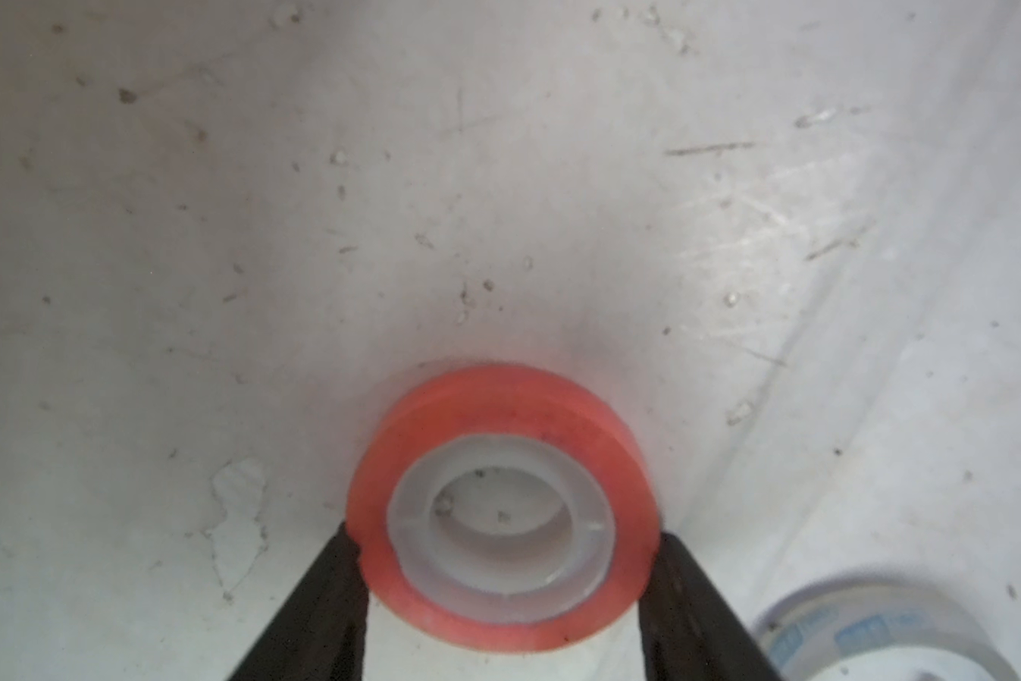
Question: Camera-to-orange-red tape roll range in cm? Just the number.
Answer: 8

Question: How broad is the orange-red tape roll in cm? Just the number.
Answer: 5

